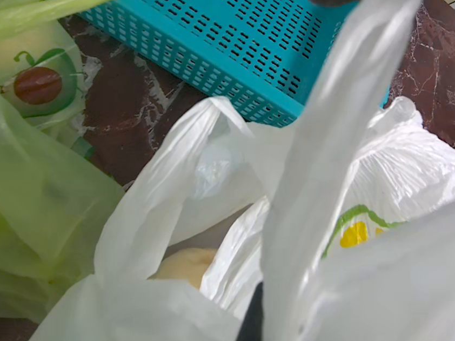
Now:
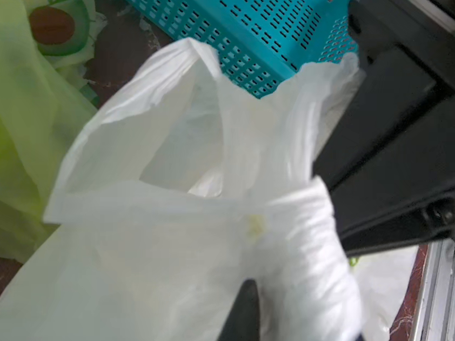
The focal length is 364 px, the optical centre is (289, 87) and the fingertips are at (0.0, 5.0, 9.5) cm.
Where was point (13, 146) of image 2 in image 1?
[5, 220]
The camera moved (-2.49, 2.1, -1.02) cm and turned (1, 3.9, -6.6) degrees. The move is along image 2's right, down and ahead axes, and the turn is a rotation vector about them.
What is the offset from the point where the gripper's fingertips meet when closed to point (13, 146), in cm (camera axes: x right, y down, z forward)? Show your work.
In image 1: (5, 220)
Lens distortion: small
Corrected for the turn = (5, 220) rotated by (-1, -3.9, 6.6) degrees = (-54, 198)
Shift in x = -54 - 13 = -67 px
Pixels from centre = -54 - 289 = -343 px
Depth = (focal length × move right - pixels from centre × move ahead) / shift = (364 × (-2.49) - (-343) × (-1.02)) / (-67) = (-906.36 - 349.86) / (-67) = -1256.22 / (-67) = 18.7 cm
Right of the camera ≈ -14.2 cm
Down from the camera ≈ 2.8 cm
From the fingertips = (right, down, depth) - fingertips = (-14.2, 2.8, 18.7) - (0.0, 5.0, 9.5) = (-14.2, -2.2, 9.2) cm
Between the fingers? no
